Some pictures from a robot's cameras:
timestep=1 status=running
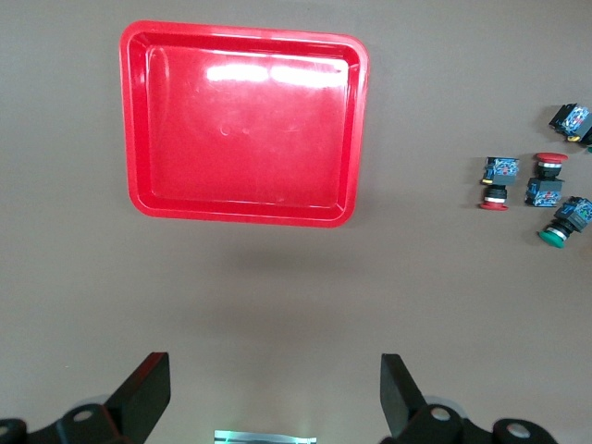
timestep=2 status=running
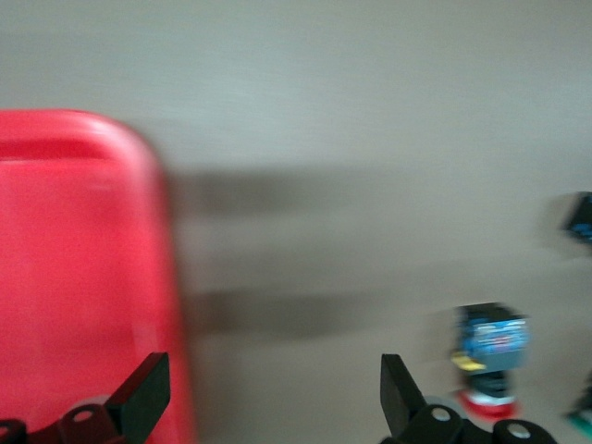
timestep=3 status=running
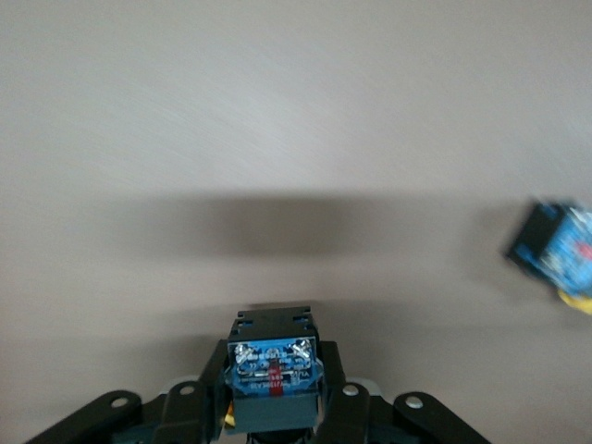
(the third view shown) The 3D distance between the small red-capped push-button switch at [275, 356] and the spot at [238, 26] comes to 13.7 centimetres.
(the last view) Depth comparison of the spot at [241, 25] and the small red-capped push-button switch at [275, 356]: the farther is the spot at [241, 25].
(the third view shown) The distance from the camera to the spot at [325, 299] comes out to 17.4 centimetres.
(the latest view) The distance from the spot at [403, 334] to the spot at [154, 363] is 12.3 centimetres.
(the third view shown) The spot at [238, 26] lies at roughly 15.4 centimetres from the camera.
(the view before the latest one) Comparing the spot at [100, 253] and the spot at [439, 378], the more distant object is the spot at [439, 378].
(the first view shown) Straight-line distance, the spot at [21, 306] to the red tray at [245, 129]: 49.1 centimetres.
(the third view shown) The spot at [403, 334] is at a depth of 17.9 centimetres.
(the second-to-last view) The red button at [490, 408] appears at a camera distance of 25.5 centimetres.
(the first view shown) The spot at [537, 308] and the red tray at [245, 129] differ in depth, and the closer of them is the red tray at [245, 129].
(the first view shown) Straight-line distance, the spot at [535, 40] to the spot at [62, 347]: 89.3 centimetres.
